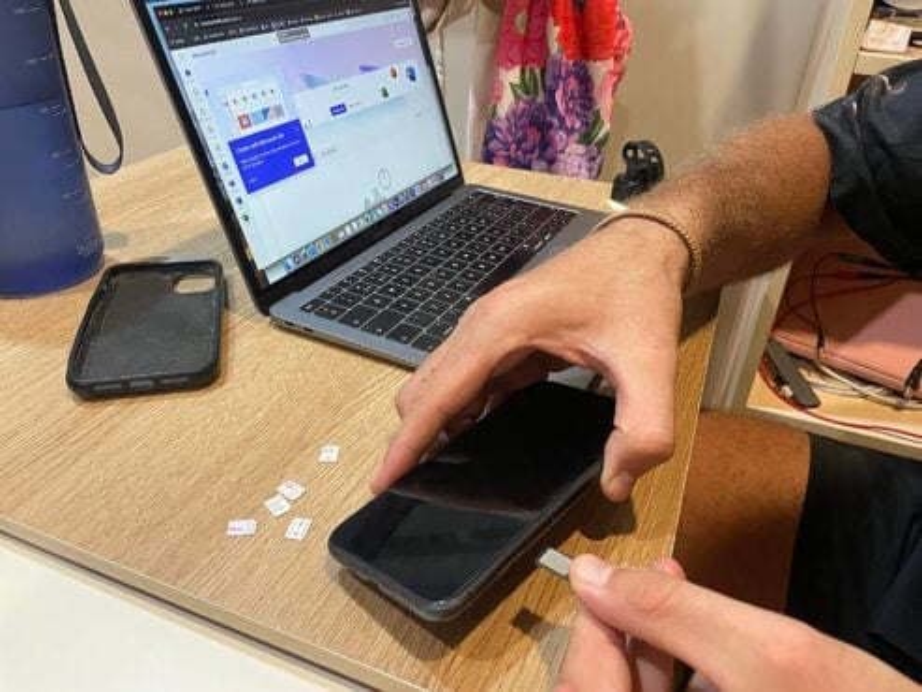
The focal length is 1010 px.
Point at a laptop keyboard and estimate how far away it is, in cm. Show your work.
Position in the image: (442, 270)
Endpoints: (324, 318), (573, 212)
Apparent size = sqrt((573 - 324)**2 + (318 - 212)**2) = 271 px
Actual size ~ 18.2 cm
Distance from the camera = focal length * actual size / apparent size = 1010 * 18.2 / 271 = 67.8 cm
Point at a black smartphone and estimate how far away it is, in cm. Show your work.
Position in the image: (479, 502)
Endpoints: (371, 584), (610, 401)
Apparent size = sqrt((610 - 371)**2 + (584 - 401)**2) = 301 px
Actual size ~ 13.9 cm
Distance from the camera = focal length * actual size / apparent size = 1010 * 13.9 / 301 = 46.6 cm
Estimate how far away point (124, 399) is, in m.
0.562
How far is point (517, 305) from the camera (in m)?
0.516
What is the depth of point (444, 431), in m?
0.510
